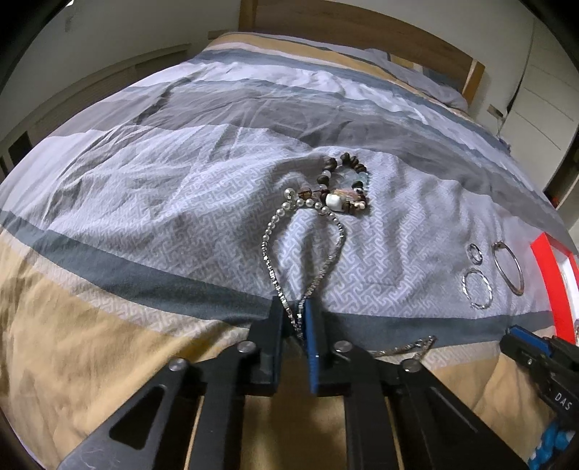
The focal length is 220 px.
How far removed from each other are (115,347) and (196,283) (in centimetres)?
6.1

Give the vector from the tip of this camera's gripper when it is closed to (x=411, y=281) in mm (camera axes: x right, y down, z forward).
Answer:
(79, -12, 3)

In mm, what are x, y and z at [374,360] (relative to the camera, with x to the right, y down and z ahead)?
(29, 42, 70)

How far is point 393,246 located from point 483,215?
0.178m

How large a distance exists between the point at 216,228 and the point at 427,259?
15.0cm

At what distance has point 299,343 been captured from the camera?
102 mm

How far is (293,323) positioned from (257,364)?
0.037m

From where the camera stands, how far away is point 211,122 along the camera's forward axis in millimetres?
222

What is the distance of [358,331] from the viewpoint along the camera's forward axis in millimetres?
111

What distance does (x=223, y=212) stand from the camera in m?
0.137

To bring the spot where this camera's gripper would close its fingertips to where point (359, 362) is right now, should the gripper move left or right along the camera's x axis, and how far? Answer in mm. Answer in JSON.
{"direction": "right", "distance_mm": 24}

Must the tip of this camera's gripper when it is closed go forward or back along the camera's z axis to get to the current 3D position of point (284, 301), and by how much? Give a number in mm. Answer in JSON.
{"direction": "back", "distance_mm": 19}

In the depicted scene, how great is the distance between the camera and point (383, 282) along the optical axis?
0.130 meters

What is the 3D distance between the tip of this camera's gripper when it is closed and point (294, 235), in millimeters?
42

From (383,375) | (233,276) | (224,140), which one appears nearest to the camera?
(383,375)

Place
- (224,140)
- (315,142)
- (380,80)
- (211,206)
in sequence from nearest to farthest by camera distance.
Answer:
1. (211,206)
2. (224,140)
3. (315,142)
4. (380,80)

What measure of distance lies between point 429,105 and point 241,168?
951 millimetres

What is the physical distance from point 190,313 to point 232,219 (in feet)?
0.205

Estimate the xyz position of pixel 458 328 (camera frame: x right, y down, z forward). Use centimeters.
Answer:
(11.5, 5.8, 11.7)

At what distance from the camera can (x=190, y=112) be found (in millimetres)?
243

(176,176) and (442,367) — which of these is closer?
(442,367)

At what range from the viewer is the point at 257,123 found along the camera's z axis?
22.8 cm

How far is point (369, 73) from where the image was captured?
0.798m

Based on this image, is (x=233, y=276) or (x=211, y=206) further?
(x=211, y=206)

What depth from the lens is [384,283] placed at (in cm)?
13.0

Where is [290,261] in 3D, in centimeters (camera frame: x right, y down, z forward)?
(-0.2, 0.8, 12.5)

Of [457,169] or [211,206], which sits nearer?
[211,206]
